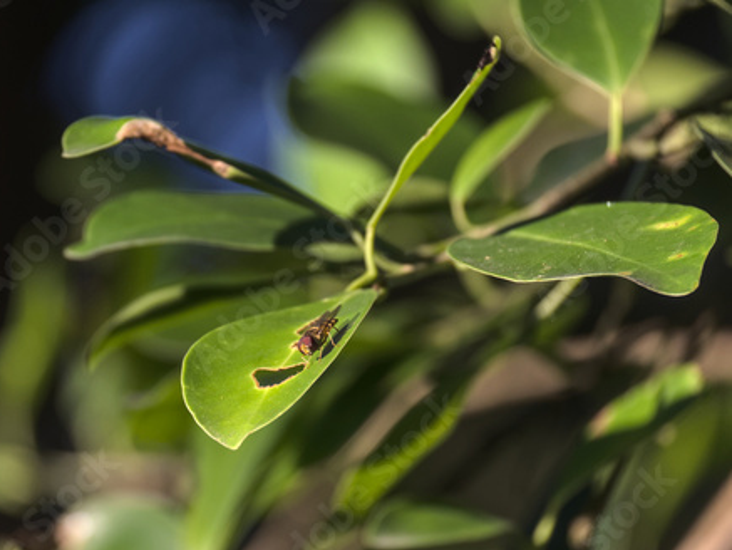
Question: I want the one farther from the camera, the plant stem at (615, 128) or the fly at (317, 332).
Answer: the plant stem

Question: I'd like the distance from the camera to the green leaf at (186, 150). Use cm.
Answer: about 20.4 centimeters

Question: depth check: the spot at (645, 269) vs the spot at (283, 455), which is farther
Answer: the spot at (283, 455)

